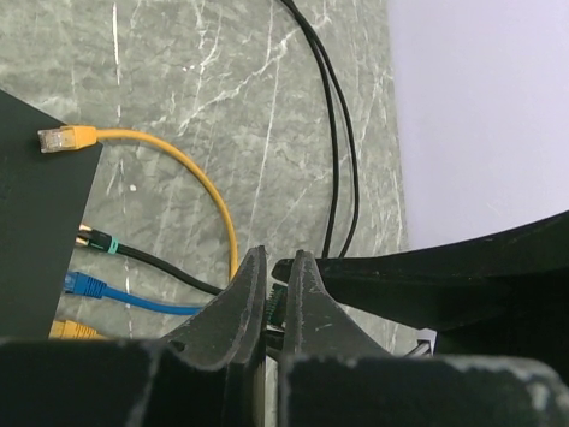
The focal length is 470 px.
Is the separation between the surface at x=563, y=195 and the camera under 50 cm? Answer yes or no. no
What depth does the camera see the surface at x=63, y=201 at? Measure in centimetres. around 27.8 cm
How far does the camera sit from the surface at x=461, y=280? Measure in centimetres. around 15.1 cm
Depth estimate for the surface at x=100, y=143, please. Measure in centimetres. around 30.1 cm
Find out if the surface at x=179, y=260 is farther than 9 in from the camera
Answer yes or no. yes
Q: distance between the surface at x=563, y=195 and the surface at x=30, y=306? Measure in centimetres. around 75.9 cm
